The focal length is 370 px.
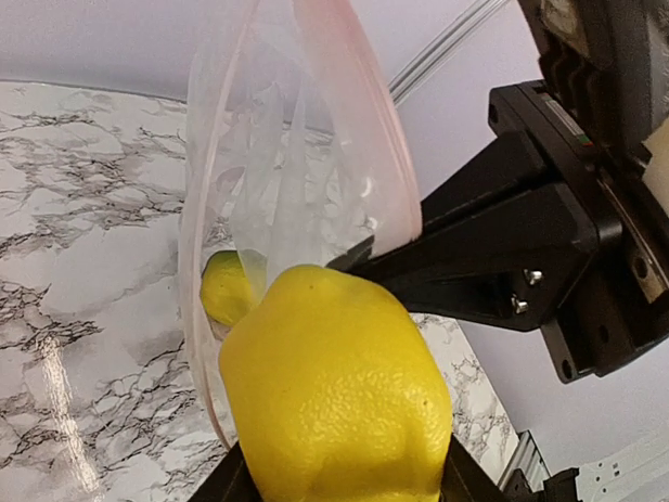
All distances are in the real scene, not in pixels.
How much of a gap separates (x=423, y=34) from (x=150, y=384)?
0.703 meters

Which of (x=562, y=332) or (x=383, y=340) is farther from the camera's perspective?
(x=562, y=332)

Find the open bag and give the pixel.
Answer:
(294, 154)

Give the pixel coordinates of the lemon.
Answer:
[337,393]

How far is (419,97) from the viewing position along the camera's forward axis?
0.699 meters

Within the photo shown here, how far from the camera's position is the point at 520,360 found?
0.602m

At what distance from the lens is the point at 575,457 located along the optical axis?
0.526 meters

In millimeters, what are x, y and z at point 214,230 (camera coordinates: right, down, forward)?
(-130, -23, 382)

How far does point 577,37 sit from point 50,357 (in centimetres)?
32.1

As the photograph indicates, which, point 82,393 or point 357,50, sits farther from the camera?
point 82,393

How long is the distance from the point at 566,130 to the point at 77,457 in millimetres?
322

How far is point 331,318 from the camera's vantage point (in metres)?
0.078

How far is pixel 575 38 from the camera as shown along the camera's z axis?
0.156 ft

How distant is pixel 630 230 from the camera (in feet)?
0.262

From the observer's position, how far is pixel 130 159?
0.359 m

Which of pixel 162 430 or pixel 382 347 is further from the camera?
pixel 162 430

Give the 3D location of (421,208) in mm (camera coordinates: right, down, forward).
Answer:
(26, -13, 109)

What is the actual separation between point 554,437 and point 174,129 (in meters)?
0.831

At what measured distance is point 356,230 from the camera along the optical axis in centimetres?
11.1
